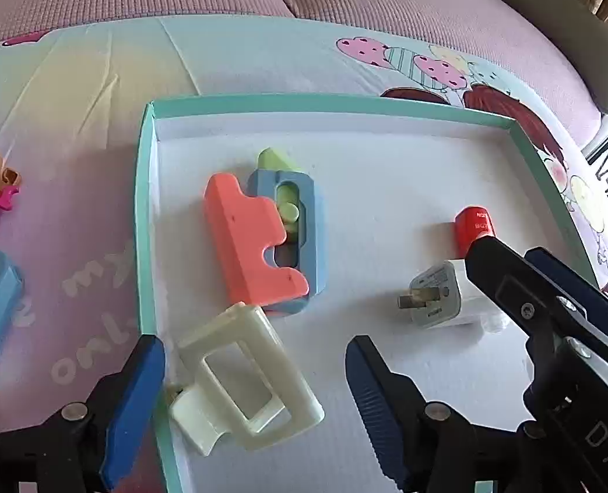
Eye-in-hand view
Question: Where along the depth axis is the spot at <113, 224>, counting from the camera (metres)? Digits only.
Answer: 0.168

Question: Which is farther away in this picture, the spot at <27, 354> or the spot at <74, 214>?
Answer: spot at <74, 214>

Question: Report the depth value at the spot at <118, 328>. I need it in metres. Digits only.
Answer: 0.147

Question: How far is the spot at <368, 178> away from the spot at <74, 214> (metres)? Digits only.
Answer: 0.173

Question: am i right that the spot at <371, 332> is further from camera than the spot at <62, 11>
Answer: No

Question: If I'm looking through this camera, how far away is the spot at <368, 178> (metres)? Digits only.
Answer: 0.218

